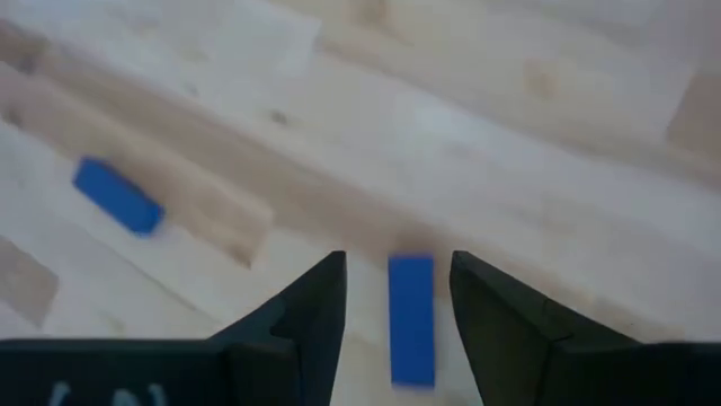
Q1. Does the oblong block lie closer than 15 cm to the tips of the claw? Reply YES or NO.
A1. YES

